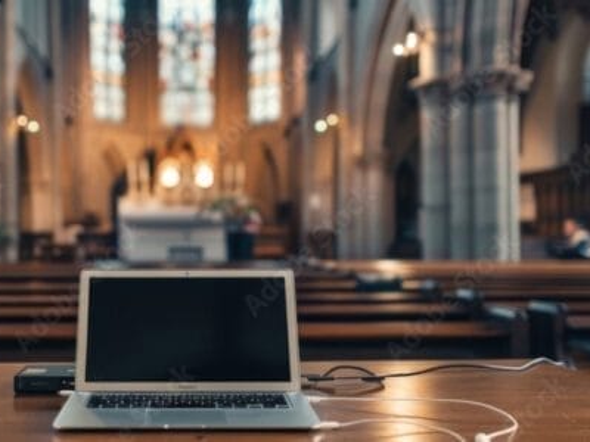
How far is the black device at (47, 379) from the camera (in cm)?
214.8
